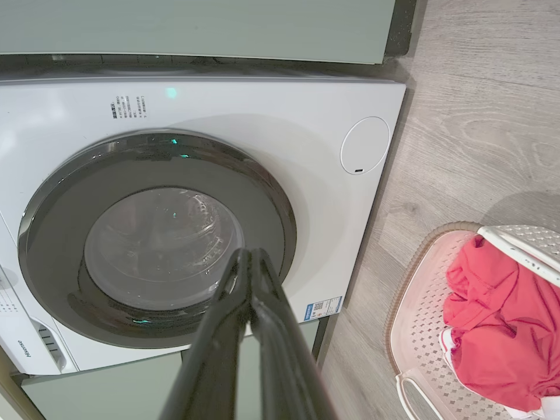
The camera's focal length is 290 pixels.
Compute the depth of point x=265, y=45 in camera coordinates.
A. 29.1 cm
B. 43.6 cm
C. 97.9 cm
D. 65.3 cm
B
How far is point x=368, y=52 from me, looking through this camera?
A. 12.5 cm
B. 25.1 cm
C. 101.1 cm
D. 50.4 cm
D
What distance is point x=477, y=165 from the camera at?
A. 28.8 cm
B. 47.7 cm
B
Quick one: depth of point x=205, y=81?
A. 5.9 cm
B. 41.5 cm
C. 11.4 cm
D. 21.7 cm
B
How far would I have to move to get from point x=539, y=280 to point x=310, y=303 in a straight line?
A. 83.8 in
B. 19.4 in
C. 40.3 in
B
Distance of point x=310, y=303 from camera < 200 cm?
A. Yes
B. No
A
